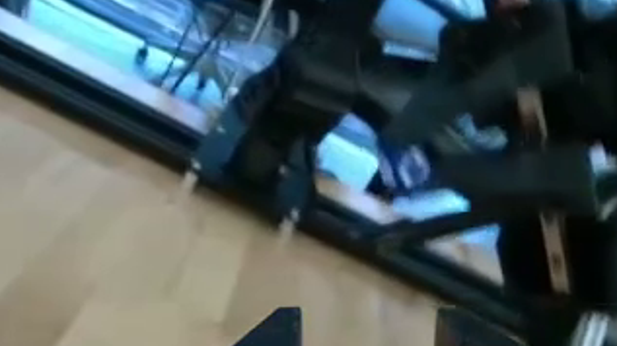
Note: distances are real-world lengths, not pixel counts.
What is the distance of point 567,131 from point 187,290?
33.4 centimetres

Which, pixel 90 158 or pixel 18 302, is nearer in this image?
pixel 18 302

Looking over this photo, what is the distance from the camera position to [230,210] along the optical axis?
0.636 meters

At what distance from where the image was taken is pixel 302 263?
0.609 metres

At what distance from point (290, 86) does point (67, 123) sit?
0.234m

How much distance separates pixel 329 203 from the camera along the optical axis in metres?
0.683

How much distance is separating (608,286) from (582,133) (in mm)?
61

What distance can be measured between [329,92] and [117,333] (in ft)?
0.905

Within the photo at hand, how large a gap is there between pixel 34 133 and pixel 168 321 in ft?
0.815

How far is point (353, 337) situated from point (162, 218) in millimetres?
200

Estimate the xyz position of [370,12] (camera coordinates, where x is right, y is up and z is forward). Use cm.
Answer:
(5.3, 13.7, 55.5)

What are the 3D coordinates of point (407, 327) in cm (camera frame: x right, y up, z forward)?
(9.5, -14.9, 59.5)

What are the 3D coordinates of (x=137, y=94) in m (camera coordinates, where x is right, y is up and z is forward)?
(-0.181, 0.082, 0.675)

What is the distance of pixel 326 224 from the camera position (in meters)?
0.650

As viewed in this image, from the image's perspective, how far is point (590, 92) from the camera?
24.6 cm

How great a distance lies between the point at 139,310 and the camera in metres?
0.454

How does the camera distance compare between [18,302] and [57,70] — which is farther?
[57,70]

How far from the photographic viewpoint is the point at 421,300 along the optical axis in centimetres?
65.6

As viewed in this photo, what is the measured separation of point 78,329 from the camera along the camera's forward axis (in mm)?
410

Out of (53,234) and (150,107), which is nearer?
(53,234)

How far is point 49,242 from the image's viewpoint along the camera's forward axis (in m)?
0.470
